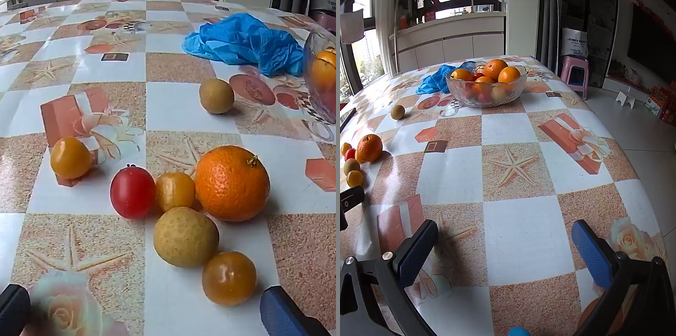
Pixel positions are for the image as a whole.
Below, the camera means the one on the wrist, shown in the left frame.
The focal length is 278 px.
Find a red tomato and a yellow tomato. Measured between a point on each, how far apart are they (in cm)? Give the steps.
Red tomato: pixel (133, 192), depth ≈ 12.5 cm
Yellow tomato: pixel (175, 191), depth ≈ 12.9 cm
Difference in the image plane ≈ 1.9 cm
Depth difference = 12.9 − 12.5 = 0.4 cm
Total distance = √(difference in the image plane² + depth difference²) = √(1.9² + 0.4²) = 1.9 cm
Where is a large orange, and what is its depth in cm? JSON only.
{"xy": [232, 183], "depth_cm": 11.5}
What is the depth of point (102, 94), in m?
0.204
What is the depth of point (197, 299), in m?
0.114
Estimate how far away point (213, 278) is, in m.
0.102
